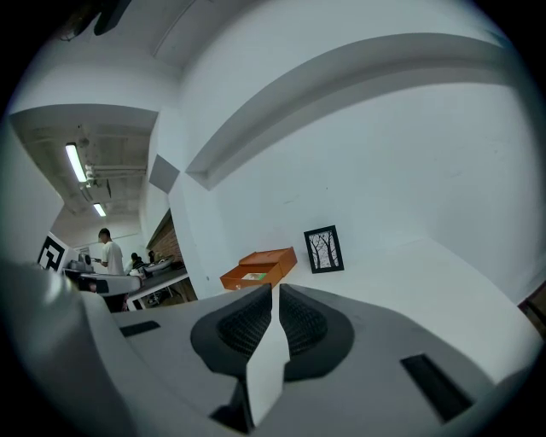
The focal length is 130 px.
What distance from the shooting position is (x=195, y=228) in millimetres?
843

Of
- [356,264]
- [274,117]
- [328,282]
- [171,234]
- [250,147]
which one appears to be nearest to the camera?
[328,282]

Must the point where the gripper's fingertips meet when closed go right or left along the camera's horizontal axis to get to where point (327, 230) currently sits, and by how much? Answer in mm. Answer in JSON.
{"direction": "right", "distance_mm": 216}

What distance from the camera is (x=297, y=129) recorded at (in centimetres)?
56.3

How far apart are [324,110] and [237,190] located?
66.8 cm

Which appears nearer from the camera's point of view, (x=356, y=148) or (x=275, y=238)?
(x=356, y=148)

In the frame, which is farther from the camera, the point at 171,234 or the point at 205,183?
the point at 171,234

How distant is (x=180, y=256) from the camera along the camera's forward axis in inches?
66.61

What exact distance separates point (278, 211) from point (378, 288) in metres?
0.539

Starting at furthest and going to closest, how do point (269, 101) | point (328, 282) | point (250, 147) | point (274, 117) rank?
point (250, 147) > point (274, 117) > point (269, 101) > point (328, 282)

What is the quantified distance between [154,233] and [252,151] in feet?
9.781

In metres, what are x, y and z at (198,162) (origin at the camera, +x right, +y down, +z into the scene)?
(-0.549, -0.405, 0.812)

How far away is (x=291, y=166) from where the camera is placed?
0.610 metres

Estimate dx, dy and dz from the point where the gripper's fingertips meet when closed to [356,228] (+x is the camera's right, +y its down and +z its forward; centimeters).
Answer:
(35.6, -1.2, 39.2)

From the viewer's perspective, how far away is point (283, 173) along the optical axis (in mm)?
636

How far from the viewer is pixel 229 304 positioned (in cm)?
6.6

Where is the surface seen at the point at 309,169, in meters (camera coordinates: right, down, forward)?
(0.162, -0.229, 0.569)

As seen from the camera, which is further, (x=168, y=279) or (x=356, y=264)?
(x=168, y=279)

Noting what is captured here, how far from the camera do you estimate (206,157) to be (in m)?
0.797

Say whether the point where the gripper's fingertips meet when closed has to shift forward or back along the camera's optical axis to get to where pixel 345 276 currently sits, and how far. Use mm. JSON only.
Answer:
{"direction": "forward", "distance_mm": 290}

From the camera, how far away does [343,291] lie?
320 mm

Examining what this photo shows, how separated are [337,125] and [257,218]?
63.2cm

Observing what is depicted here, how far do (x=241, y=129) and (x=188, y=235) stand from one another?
32.43 inches

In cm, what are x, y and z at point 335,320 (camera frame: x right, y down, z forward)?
(3.0, 4.9, 4.9)

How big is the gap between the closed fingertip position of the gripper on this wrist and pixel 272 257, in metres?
0.533

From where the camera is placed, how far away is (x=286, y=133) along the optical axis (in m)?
0.595
